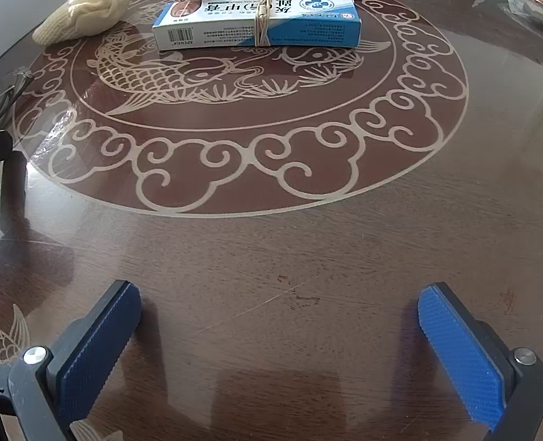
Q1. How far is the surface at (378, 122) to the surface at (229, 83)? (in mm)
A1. That's roughly 89 millimeters.

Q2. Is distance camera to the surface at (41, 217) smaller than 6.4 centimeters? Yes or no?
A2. No.

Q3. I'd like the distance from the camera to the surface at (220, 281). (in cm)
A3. The camera is 12.1 centimeters from the surface at (220, 281).

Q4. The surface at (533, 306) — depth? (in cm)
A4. I'd say 10.7 centimeters.

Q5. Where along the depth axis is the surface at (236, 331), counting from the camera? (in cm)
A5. Roughly 11.1 centimeters.

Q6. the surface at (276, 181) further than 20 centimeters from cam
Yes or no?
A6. No.

